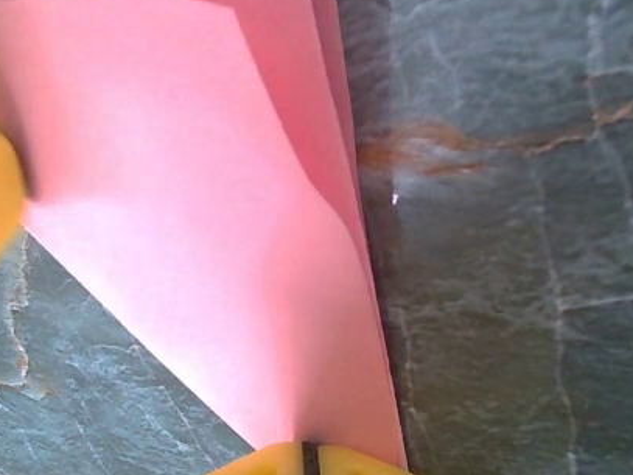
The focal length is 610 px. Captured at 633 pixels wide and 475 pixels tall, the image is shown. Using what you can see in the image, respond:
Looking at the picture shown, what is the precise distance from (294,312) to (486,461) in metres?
0.03

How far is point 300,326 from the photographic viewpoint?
79 mm

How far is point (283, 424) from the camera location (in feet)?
0.30

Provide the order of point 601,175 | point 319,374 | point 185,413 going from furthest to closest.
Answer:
point 185,413
point 319,374
point 601,175

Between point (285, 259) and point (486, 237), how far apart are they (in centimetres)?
2.5

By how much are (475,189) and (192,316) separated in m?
0.05

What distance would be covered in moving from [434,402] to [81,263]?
5.8cm

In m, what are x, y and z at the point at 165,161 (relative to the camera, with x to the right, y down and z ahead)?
(-0.019, -0.010, 0.077)

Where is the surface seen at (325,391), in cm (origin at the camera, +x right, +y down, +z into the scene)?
(0.1, 2.1, 8.3)

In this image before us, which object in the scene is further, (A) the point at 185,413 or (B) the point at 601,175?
(A) the point at 185,413

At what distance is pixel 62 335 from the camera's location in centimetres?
11.0

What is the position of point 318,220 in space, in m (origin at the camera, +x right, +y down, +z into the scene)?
(0.000, -0.002, 0.071)

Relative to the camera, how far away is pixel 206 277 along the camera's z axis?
0.08 m

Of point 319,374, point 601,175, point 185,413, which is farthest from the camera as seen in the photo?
point 185,413

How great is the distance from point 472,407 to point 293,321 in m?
0.03

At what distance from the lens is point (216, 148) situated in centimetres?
7.3

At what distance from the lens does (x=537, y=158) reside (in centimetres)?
5.8

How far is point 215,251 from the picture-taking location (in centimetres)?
8.0

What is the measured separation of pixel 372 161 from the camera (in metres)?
0.07

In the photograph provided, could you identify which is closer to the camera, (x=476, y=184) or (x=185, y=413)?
(x=476, y=184)

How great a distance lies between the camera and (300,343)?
0.265ft

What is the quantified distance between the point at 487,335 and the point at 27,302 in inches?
3.27

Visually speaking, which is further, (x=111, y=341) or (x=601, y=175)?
(x=111, y=341)
